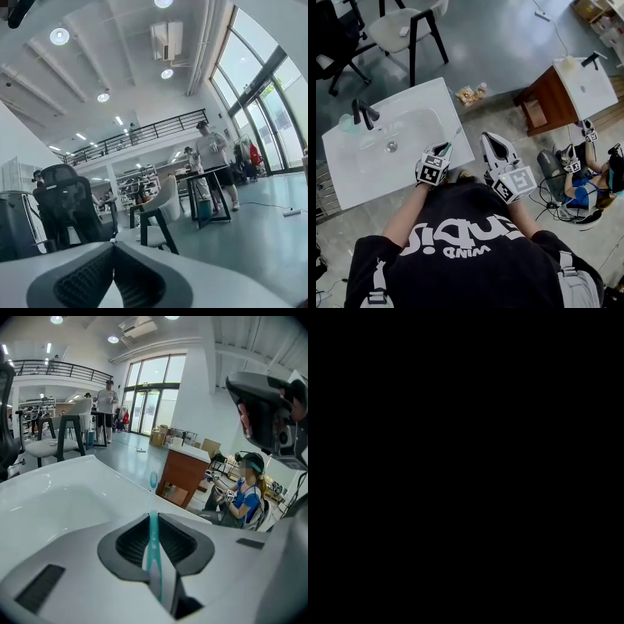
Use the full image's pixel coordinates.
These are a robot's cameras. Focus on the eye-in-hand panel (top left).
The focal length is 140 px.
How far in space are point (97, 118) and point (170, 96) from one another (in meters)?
3.674

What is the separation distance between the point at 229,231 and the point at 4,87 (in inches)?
309.26

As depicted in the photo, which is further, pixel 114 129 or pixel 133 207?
pixel 114 129

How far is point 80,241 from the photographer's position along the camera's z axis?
80.3cm

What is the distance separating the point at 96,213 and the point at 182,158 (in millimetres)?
6053

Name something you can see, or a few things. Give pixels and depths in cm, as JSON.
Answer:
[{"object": "black office chair", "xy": [66, 205], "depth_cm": 82.3}]

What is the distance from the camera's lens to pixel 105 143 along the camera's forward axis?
613.8 centimetres

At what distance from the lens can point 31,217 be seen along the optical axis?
1.029 m

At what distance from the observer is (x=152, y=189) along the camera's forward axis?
571.4 centimetres

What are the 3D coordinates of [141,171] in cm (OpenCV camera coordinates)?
(-52.9, 77.0, 585.4)

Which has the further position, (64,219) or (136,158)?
(136,158)

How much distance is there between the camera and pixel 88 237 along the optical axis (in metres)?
0.855

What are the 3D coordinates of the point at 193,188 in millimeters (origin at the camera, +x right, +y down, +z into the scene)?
(656, 537, 2204)

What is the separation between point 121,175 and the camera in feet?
20.401

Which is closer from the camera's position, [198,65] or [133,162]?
[198,65]

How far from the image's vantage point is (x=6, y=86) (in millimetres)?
3275

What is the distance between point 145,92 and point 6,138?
5.975m

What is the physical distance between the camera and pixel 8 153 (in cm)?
189.5
